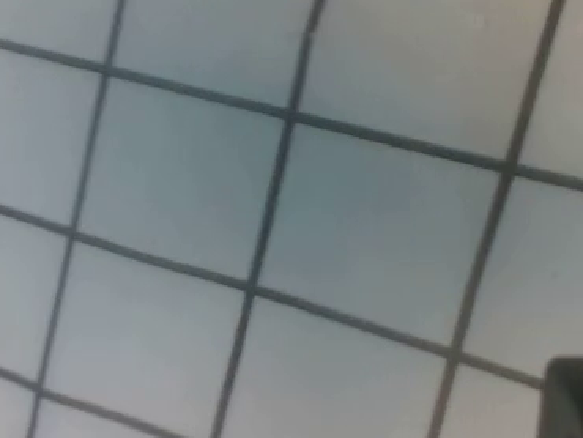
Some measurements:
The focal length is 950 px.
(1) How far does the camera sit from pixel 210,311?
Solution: 22.3 cm
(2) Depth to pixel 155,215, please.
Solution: 22.8 cm
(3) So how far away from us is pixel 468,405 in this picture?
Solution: 20.0 cm
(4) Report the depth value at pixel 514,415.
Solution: 19.7 cm
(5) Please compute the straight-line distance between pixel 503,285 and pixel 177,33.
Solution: 9.5 cm
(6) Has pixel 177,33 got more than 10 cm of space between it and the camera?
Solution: yes
